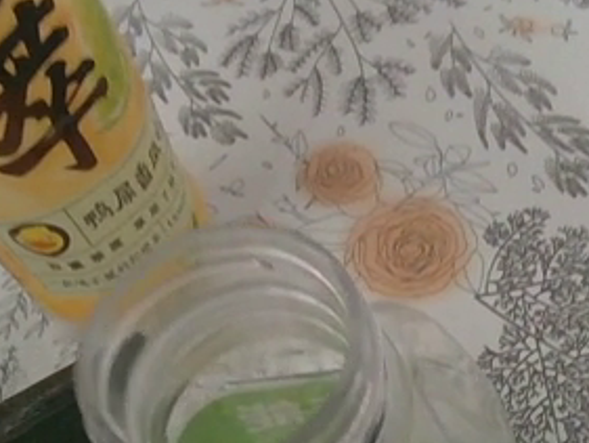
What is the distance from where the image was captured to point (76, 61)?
19.8 centimetres

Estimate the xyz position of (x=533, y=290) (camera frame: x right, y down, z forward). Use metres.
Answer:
(0.075, 0.022, 0.252)

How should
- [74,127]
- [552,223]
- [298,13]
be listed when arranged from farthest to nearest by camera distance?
[298,13], [552,223], [74,127]

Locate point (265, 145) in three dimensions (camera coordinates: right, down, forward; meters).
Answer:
(-0.010, -0.028, 0.312)

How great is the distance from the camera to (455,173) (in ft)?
0.936

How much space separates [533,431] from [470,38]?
163mm

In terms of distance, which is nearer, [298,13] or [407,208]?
[407,208]

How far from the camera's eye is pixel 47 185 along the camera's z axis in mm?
210

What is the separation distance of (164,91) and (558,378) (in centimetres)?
19.5

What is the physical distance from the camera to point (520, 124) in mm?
292

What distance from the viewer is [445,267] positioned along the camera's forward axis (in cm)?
26.4

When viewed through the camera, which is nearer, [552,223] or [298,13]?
[552,223]

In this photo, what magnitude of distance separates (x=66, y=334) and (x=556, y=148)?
17.8 cm

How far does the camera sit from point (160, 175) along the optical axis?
0.239 meters

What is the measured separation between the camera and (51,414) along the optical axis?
112 mm

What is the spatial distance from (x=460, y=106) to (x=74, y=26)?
6.11 inches

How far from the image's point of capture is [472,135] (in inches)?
11.55

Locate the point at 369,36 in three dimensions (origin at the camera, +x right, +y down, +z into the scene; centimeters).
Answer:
(3.1, -7.4, 33.5)

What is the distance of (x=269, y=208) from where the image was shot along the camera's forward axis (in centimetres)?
29.2

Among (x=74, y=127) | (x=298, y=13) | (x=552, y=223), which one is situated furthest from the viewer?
(x=298, y=13)

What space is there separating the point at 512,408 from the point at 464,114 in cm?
11.6
